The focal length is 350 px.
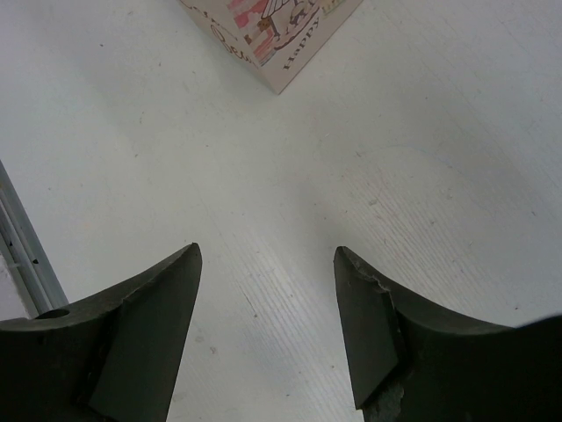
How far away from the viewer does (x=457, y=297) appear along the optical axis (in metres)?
0.25

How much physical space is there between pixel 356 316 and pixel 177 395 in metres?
0.25

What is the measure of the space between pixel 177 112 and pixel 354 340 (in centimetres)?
27.2

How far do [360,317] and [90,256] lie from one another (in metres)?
0.30

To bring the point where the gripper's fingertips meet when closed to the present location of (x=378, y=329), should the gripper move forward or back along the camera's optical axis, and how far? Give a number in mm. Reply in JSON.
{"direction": "back", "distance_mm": 64}

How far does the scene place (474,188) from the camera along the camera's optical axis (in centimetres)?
25.5

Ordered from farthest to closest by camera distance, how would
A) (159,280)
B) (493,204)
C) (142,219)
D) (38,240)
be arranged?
(38,240), (142,219), (493,204), (159,280)

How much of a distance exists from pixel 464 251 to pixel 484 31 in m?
0.17

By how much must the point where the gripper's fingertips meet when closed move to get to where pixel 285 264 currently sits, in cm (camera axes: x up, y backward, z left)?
(-2.3, -13.2, -1.0)

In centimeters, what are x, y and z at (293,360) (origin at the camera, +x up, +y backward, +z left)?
(-11.5, -27.4, -1.0)

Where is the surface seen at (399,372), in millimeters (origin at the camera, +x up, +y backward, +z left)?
(-32, -70, -25)

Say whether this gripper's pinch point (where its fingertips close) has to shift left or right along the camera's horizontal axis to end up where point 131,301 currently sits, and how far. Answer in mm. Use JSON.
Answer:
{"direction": "left", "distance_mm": 31}

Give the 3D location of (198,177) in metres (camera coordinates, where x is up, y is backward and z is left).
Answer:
(0.035, -0.306, 0.073)

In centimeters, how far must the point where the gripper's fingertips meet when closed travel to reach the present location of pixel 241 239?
14.6

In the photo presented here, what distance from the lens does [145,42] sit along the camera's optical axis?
12.99 inches

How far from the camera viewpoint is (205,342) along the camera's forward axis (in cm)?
29.2

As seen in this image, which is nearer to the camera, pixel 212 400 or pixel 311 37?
pixel 311 37

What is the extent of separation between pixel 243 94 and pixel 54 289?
0.26 metres

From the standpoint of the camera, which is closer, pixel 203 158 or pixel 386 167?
pixel 386 167

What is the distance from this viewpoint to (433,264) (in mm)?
257

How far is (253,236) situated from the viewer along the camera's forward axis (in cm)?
29.0

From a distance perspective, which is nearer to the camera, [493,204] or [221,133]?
[493,204]

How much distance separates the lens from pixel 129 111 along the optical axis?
328 mm

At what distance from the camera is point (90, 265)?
0.32 metres

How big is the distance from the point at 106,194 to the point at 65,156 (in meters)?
0.06

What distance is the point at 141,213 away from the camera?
315 mm

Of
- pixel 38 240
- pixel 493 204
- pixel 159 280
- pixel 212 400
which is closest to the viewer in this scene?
pixel 159 280
